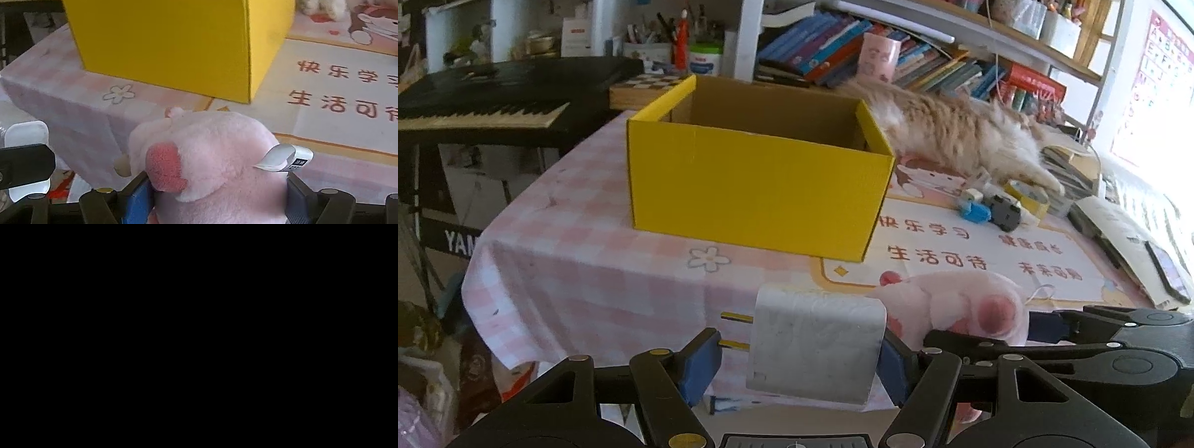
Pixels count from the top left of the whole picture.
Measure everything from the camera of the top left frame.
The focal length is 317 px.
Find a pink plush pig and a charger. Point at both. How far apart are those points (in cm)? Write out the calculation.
Pink plush pig: pixel (211, 180), depth: about 10.8 cm
Charger: pixel (12, 133), depth: about 12.8 cm
Offset across the image: about 9.6 cm
Depth offset = 12.8 - 10.8 = 2.0 cm
Distance = sqrt(offset across the image^2 + depth offset^2) = sqrt(9.6^2 + 2.0^2) = 9.8 cm
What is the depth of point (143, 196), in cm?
10.7
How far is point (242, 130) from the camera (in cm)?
12.0
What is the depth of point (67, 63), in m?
0.43
